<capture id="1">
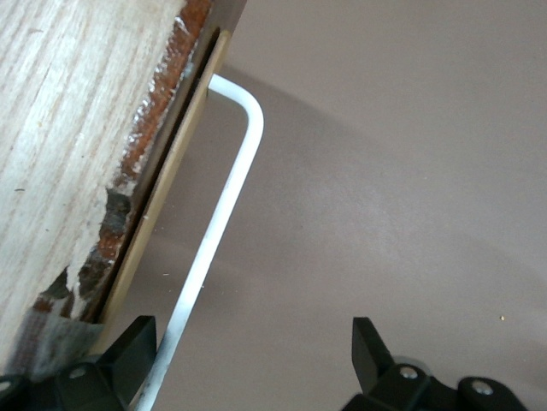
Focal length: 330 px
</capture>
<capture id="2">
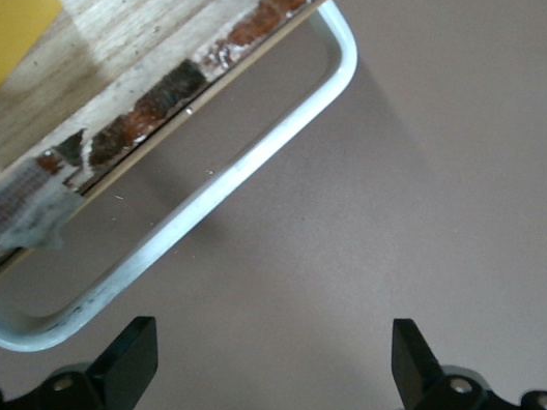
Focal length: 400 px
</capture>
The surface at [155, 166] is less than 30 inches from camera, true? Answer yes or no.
Yes
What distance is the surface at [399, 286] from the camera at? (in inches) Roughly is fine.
13
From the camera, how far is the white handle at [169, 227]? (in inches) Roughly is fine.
6
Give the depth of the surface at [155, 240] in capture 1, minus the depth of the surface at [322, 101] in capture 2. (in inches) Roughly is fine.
5
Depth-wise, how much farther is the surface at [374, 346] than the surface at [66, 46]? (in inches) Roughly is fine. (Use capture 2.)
7
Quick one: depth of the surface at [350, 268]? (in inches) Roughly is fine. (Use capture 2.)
12
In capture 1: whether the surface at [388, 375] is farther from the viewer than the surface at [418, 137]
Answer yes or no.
No
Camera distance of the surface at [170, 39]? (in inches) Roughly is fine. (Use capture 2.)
4
